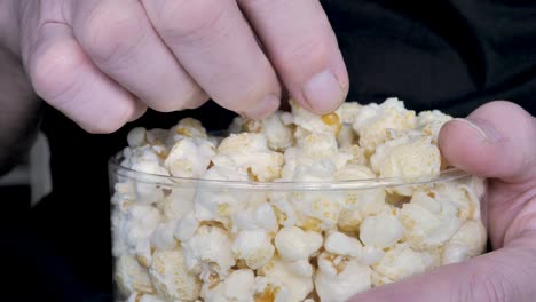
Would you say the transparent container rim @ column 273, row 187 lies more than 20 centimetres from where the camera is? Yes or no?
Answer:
Yes.
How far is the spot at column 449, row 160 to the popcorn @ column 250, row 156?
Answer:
6.5 centimetres.
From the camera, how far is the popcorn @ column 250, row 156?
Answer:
34.4 centimetres.
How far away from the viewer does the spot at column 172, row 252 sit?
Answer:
33.9 centimetres.
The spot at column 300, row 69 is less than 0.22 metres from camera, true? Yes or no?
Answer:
No.
